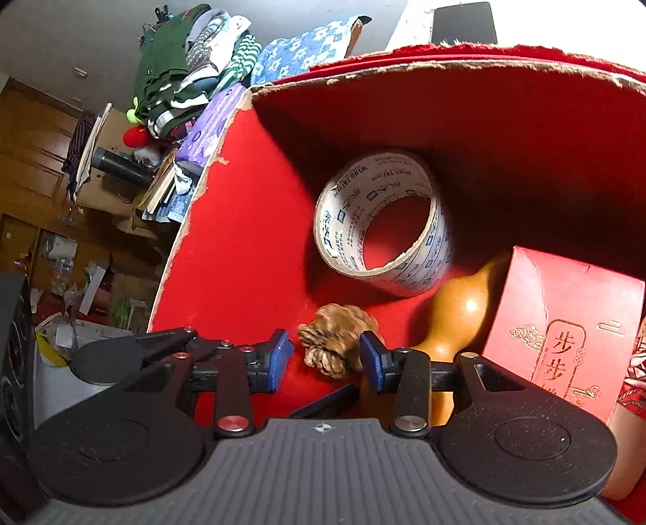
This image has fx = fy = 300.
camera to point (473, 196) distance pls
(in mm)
162 millimetres
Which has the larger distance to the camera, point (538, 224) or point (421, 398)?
Point (538, 224)
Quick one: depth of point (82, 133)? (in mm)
662 millimetres
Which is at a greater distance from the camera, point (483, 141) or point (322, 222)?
Point (322, 222)
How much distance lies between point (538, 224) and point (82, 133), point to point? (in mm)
1114 millimetres
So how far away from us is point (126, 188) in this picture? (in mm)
757 millimetres
